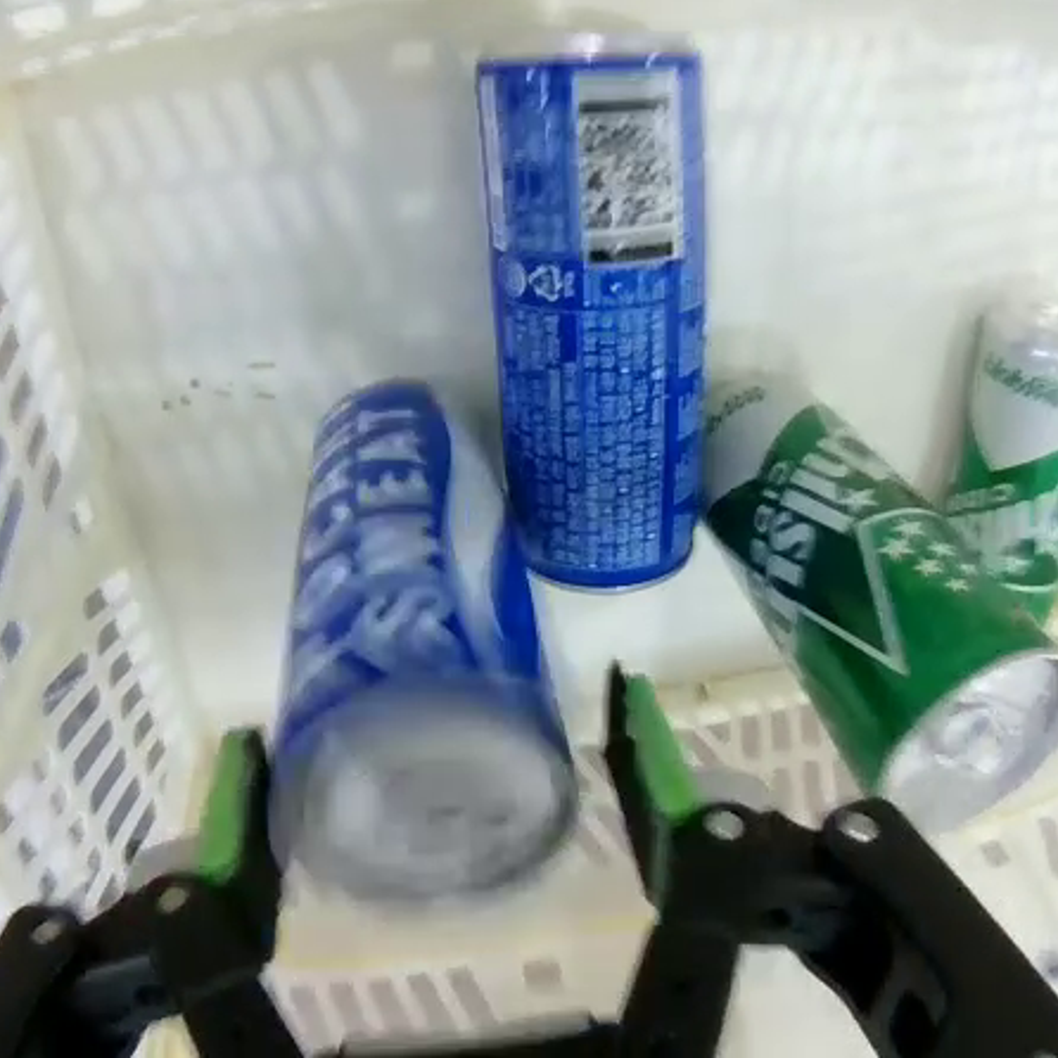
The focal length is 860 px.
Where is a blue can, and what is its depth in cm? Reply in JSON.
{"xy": [591, 138], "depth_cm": 15.7}
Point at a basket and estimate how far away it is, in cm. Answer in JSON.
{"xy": [34, 221], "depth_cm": 20.1}
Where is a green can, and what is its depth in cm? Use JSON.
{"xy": [1049, 368], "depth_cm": 19.8}
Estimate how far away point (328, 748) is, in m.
0.114
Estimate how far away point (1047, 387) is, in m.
0.200
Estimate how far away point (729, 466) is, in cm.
21.8
